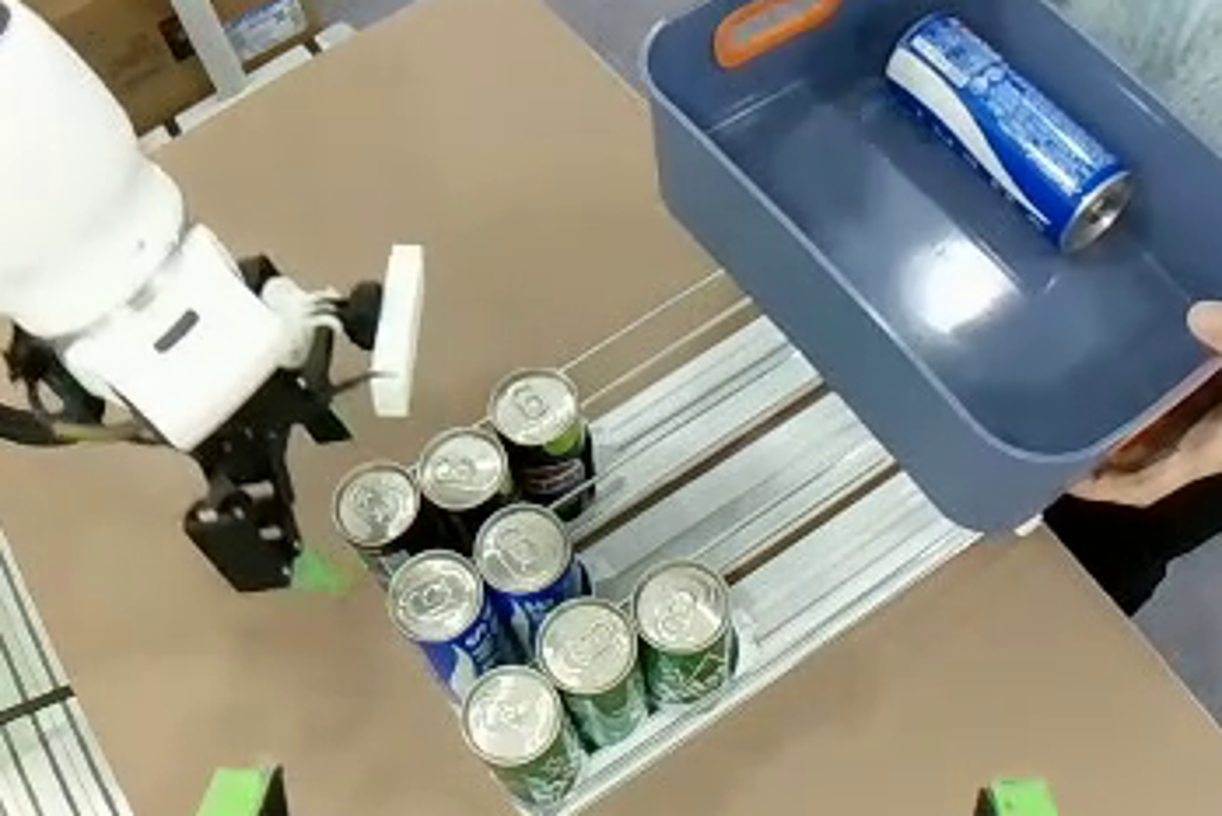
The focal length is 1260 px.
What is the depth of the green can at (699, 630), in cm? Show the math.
Real size ≈ 4.7 cm
Edge pixels: (641, 640), (731, 626)
Size in pixels = √((731 - 641)² + (640 - 626)²) = 91 px
Distance from the camera = focal length · real size / size in pixels = 1260 · 4.7 / 91 = 65.1 cm
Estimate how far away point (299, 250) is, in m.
0.95
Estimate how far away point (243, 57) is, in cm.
221.2
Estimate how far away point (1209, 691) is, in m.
1.60
